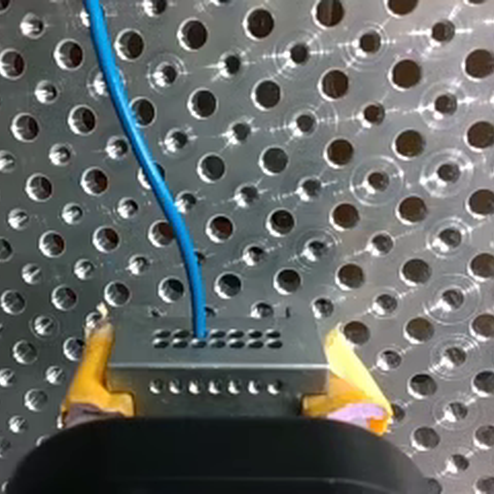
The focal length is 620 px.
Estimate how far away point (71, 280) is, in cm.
21.9
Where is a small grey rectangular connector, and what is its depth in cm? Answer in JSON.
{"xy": [245, 371], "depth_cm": 12.1}
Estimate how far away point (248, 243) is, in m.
0.204
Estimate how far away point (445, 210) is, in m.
0.190
